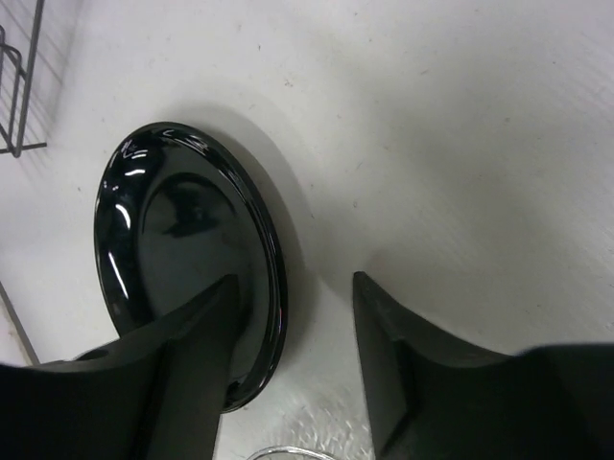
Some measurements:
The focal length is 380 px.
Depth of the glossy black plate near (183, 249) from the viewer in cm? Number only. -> 20.4
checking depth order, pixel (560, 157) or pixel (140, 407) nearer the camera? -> pixel (140, 407)
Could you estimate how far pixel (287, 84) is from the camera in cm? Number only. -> 15.8
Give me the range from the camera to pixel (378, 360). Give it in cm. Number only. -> 8.9
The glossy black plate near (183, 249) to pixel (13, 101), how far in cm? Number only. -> 21.6
